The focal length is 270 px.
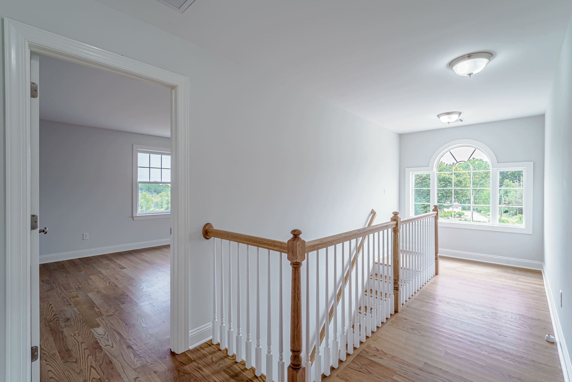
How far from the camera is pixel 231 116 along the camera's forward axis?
243 cm

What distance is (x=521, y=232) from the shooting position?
14.6 feet

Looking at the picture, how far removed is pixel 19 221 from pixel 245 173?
155 centimetres

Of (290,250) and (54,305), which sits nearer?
(290,250)

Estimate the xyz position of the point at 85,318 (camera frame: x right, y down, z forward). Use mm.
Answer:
(-1962, 1241, 2633)

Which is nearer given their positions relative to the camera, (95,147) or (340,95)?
(340,95)

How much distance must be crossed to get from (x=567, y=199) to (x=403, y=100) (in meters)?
2.09

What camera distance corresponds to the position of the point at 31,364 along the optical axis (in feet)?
5.03

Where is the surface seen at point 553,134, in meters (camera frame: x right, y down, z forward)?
(2.79, -0.59, 2.81)

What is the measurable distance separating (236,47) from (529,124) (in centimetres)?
480

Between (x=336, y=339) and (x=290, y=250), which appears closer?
(x=290, y=250)

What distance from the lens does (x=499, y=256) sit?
182 inches

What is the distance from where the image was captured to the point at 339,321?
3840 mm

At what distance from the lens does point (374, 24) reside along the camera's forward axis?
1.92 metres

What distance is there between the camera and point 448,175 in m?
5.21

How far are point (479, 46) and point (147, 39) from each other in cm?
256

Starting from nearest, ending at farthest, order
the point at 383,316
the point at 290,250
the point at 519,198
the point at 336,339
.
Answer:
the point at 290,250 → the point at 336,339 → the point at 383,316 → the point at 519,198

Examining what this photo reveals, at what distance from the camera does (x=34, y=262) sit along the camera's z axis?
4.95 feet

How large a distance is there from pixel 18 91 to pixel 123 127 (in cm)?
409

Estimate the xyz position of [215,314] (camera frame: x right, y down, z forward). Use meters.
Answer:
(-0.57, 0.99, 2.17)

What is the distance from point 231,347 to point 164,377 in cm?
46

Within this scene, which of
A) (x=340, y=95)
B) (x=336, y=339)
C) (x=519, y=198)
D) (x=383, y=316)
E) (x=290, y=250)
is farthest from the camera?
(x=519, y=198)

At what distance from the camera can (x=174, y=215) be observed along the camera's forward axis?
6.73 feet
